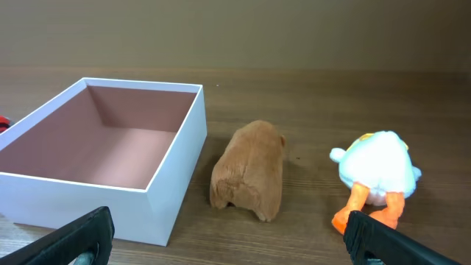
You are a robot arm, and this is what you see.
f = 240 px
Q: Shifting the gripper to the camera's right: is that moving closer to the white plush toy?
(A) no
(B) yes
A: (B)
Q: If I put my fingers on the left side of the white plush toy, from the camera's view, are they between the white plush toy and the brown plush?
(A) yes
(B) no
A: (A)
